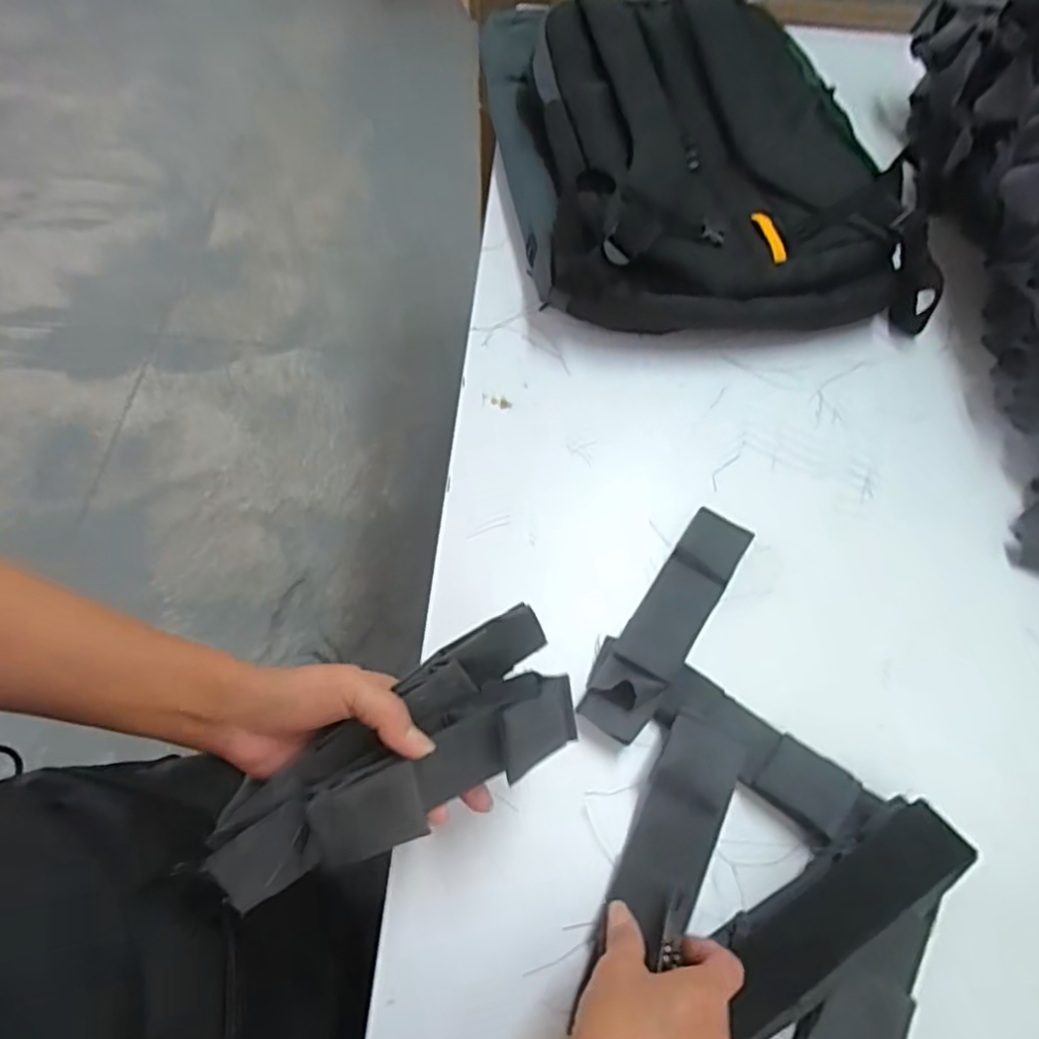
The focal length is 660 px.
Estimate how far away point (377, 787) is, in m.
0.32
